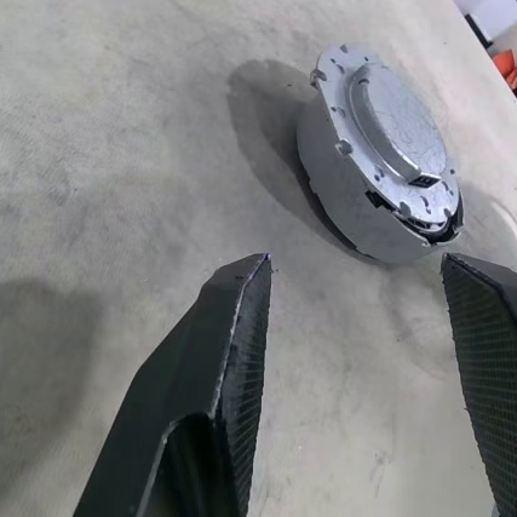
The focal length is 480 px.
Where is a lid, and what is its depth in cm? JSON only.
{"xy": [394, 131], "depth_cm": 18.7}
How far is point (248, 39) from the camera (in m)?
0.205
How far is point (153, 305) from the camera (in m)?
0.113
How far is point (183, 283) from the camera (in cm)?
12.5
